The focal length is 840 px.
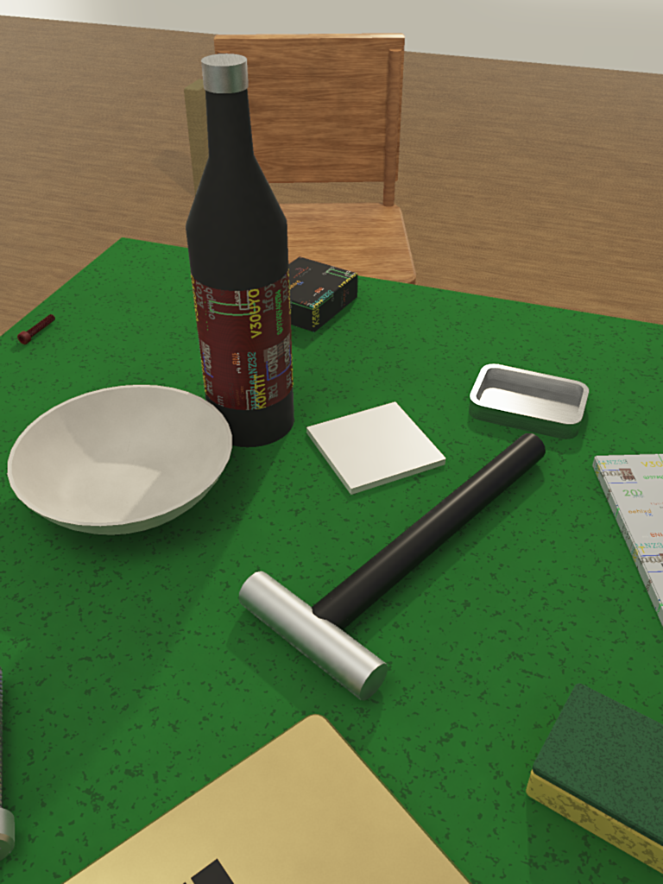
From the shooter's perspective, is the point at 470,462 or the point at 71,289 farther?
the point at 71,289

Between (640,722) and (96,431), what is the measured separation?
1.532 feet

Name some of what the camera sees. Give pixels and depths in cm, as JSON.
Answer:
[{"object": "bottle", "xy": [240, 269], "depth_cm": 60.8}, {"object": "hammer", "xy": [379, 577], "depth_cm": 56.8}]

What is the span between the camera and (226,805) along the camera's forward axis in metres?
0.46

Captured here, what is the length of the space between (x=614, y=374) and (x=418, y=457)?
0.780ft

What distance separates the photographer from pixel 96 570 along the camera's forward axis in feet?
1.98

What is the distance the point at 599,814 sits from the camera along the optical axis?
44.1 cm

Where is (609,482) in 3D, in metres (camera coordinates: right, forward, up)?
(0.220, 0.663, -0.032)

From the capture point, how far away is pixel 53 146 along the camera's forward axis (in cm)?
369.6

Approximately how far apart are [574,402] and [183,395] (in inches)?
13.76

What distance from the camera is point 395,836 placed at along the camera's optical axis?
44.3cm

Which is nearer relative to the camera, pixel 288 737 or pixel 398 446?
pixel 288 737

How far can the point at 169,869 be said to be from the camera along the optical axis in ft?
1.41

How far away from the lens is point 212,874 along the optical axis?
0.43m

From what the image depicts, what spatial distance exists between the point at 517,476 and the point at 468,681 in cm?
19.2

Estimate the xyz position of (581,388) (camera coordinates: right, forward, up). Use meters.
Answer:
(0.226, 0.755, 0.048)

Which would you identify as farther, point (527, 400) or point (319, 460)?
point (527, 400)

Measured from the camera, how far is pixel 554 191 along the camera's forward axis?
3.31 meters
